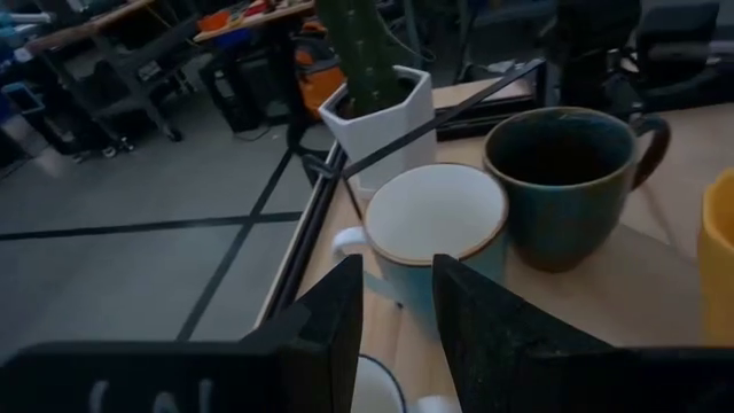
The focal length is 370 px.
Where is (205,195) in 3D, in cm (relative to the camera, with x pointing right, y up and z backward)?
(-104.0, 9.2, -235.2)

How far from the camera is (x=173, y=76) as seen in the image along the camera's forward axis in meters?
3.50

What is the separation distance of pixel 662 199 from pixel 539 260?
0.631 ft

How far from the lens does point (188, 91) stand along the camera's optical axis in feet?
12.49

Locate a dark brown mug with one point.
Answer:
(568, 177)

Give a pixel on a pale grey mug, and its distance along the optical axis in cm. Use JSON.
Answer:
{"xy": [436, 224], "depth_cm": 22.8}

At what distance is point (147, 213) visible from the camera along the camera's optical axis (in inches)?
94.40

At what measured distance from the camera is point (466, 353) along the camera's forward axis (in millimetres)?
82

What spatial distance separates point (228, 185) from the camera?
2.37 m

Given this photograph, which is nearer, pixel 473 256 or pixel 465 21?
pixel 473 256

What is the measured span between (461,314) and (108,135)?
3990 mm

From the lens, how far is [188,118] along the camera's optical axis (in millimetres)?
3454

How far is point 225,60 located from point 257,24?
37.8 centimetres

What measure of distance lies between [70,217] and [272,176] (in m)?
1.63

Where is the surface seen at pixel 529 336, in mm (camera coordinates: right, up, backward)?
(26, -21, -61)

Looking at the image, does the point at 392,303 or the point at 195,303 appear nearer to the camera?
the point at 392,303

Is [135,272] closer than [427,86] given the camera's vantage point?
No

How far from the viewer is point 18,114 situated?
315.6 centimetres

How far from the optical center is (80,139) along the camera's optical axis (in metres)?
3.32
